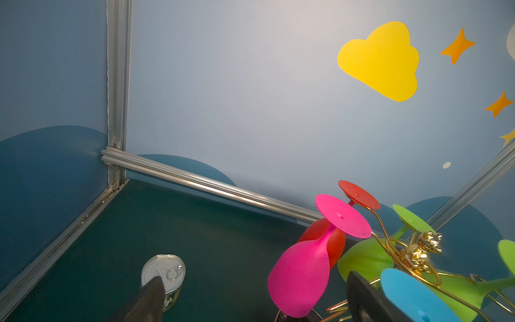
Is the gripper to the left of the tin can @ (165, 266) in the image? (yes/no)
no
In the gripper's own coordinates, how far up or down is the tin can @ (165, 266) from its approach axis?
down 19.0 centimetres
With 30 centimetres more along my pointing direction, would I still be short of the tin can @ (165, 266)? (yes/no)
no
